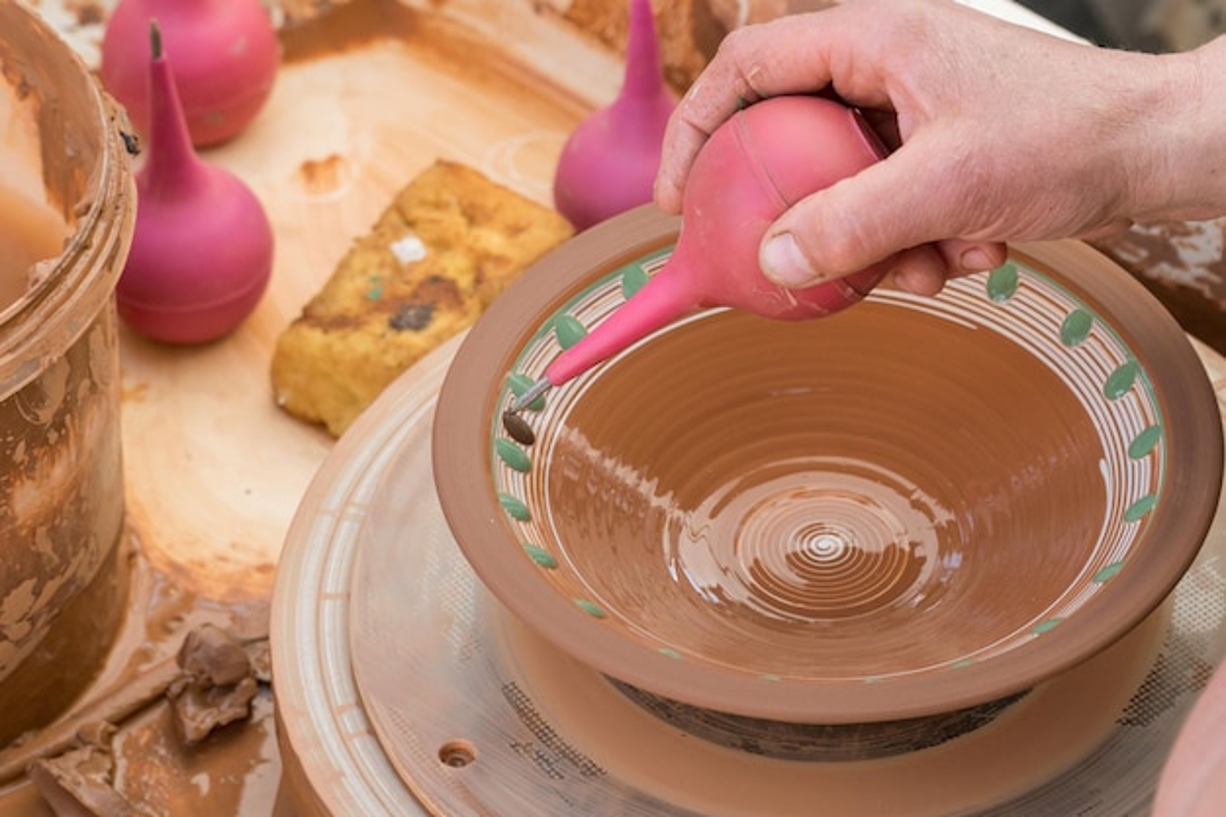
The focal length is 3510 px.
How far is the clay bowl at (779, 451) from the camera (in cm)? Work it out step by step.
Endpoints: (431, 431), (1221, 495)
Actual span: about 22.7 cm
Span in pixels = sqrt((1221 - 431)^2 + (495 - 431)^2) = 793 px
Distance from the camera = focal length * actual span / span in pixels = 3510 * 22.7 / 793 = 100.5 cm
